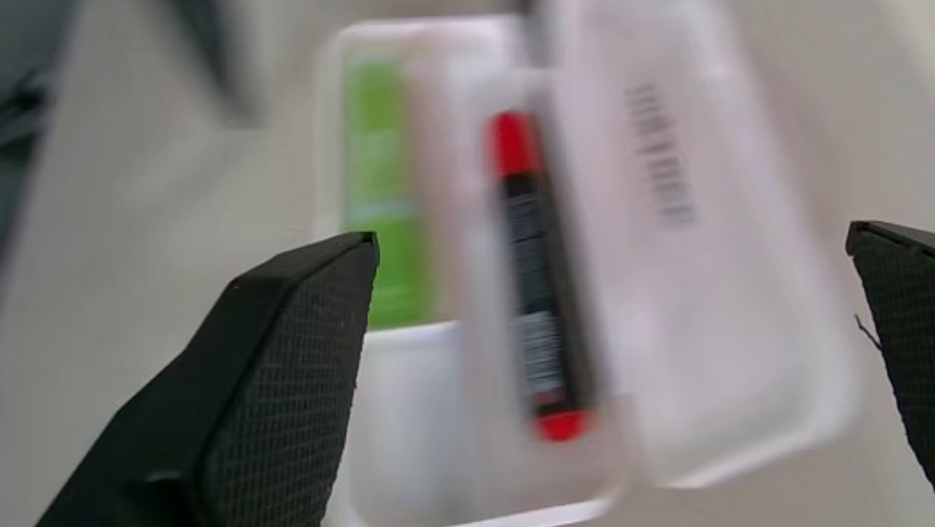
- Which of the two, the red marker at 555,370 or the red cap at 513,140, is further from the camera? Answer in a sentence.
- Of the red marker at 555,370 and the red cap at 513,140, the one farther from the camera is the red cap.
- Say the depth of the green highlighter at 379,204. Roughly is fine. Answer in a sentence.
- From the viewpoint of this photo, the green highlighter at 379,204 is 255 mm away.
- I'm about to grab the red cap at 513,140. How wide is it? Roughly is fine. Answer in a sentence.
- To grasp the red cap at 513,140, the gripper must open about 16 mm.
